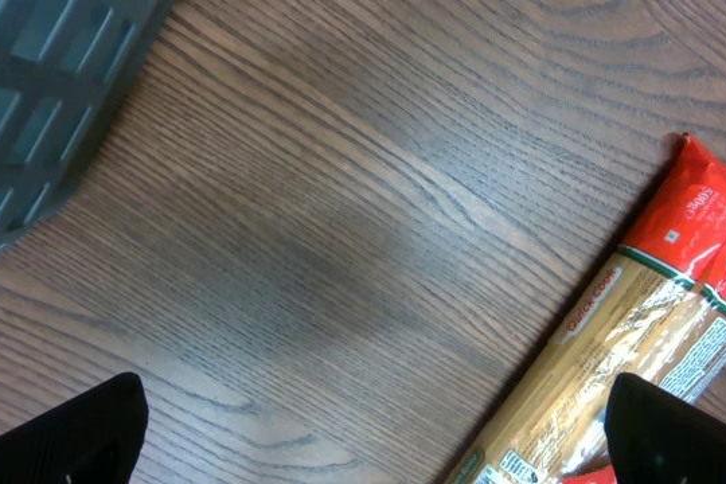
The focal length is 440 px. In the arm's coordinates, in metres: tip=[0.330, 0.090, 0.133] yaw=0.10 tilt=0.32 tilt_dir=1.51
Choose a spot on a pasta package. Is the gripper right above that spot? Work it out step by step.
Pasta package: pixel (693, 280)
Spot straight below the gripper: (354, 270)
Gap right in the image ≈ 0.170 m
Gap up in the image ≈ 0.001 m
Image right, in the arm's axes = (cos(yaw), sin(yaw)) = (cos(0.10), sin(0.10)) = (0.995, 0.100)
Image up, in the arm's axes = (-sin(yaw), cos(yaw)) = (-0.100, 0.995)
Move = gap right * image right + gap up * image up = 0.170 * (0.995, 0.100) + 0.001 * (-0.100, 0.995) = (0.169, 0.018) m
Goal = tip + move = (0.330, 0.090) + (0.169, 0.018) = (0.499, 0.108) m
Length of the move = sqrt(0.169^2 + 0.018^2) = 0.170 m
Lined up (within 0.02 m)? 0.170 >= 0.02, so no
